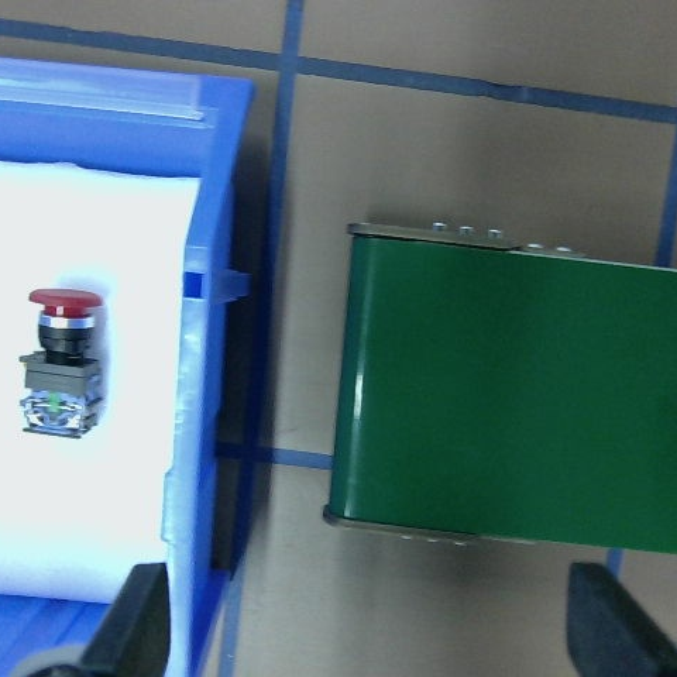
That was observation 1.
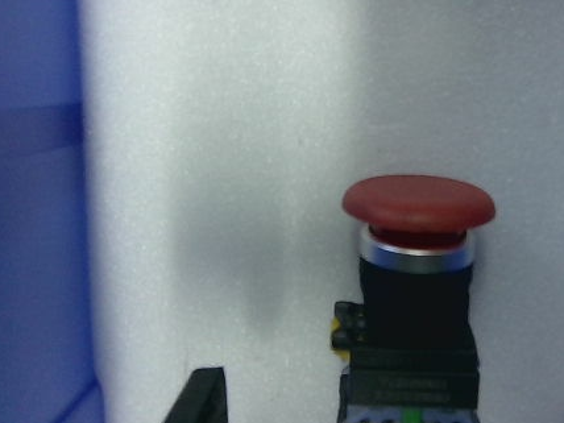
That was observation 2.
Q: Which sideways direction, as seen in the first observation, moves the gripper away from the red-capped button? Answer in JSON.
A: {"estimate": "right"}
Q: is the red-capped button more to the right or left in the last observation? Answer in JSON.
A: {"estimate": "right"}
